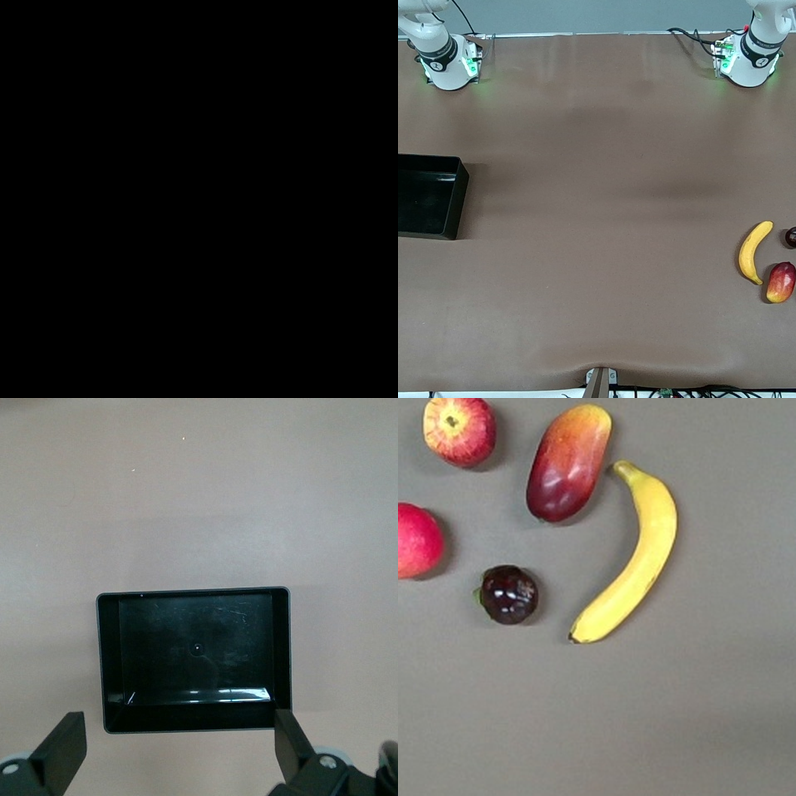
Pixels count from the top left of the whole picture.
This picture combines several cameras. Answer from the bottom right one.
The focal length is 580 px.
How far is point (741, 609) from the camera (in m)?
0.611
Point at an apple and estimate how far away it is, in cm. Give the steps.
Location: (461, 427)
Edge pixels: (423, 427), (495, 427)
Size in pixels = 495 - 423 = 72 px
True size ≈ 6.8 cm
Distance = focal length × true size / size in pixels = 580 × 6.8 / 72 = 54.8 cm
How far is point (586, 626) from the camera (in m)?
0.589
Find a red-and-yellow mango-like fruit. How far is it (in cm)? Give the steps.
Location: (568, 463)
Edge pixels: (548, 521), (590, 403)
Size in pixels = √((590 - 548)² + (521 - 403)²) = 125 px
True size ≈ 12.0 cm
Distance = focal length × true size / size in pixels = 580 × 12.0 / 125 = 55.7 cm
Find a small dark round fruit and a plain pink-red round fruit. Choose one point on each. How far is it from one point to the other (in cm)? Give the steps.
Small dark round fruit: pixel (508, 592), depth ≈ 57.3 cm
Plain pink-red round fruit: pixel (400, 541), depth ≈ 56.2 cm
Difference across the image ≈ 11.6 cm
Depth difference = 57.3 - 56.2 = 1.1 cm
Distance = √(difference across the image² + depth difference²) = √(11.6² + 1.1²) = 11.7 cm
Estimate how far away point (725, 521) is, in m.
0.602
